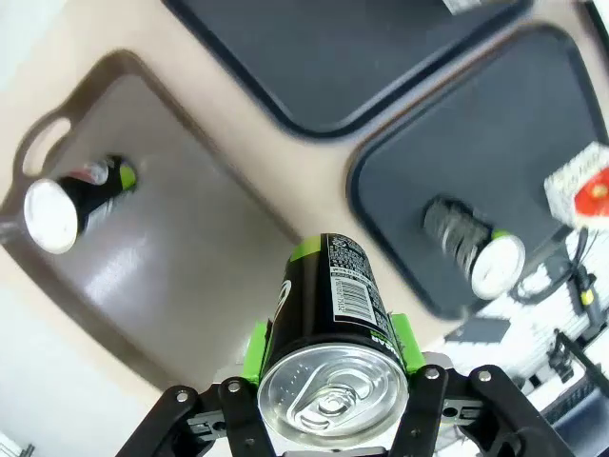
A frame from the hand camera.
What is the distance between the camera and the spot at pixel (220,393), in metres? 0.105
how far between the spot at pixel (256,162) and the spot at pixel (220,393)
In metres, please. 0.245
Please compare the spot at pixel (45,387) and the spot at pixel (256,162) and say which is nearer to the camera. spot at pixel (256,162)
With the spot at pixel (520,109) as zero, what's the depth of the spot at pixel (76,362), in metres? 0.097
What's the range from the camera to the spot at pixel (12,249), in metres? 0.310
